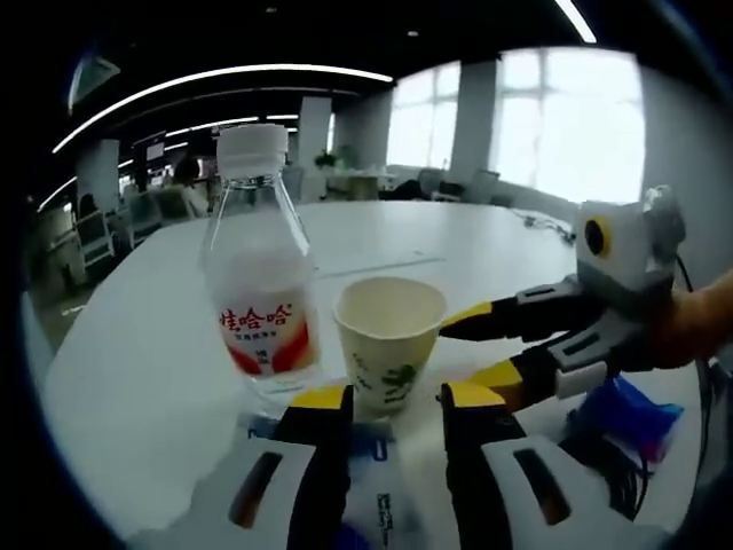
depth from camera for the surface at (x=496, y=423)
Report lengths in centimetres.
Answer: 6.3 centimetres.
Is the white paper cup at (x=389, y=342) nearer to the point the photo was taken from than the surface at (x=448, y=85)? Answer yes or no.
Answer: Yes.
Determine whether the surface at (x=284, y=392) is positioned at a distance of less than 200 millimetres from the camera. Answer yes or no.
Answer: Yes.
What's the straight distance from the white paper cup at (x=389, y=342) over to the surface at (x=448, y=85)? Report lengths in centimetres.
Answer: 380.0 centimetres.
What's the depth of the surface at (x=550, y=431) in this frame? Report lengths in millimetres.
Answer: 138 millimetres.
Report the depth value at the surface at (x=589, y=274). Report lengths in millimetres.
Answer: 133 millimetres.
